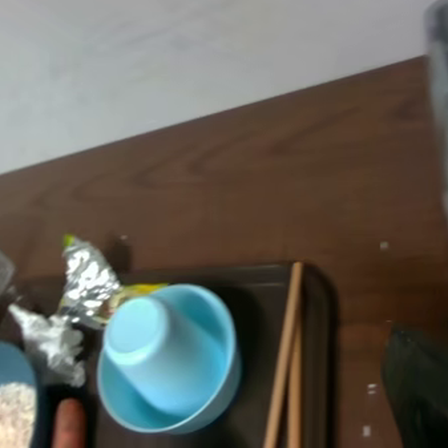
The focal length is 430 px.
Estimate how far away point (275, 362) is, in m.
0.340
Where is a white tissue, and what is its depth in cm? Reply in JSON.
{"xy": [51, 335], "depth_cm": 44.8}
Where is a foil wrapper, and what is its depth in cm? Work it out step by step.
Location: (92, 287)
Opposite edges: (88, 326), (94, 247)
Span in the image = √((94 - 88)² + (326 - 247)²) = 79 px
Actual span ≈ 8.2 cm
Depth = focal length · actual span / span in the image = 430 · 8.2 / 79 = 44.6 cm
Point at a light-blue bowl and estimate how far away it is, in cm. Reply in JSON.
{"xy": [189, 299], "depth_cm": 36.6}
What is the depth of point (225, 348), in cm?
34.4
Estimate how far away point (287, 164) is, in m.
0.480
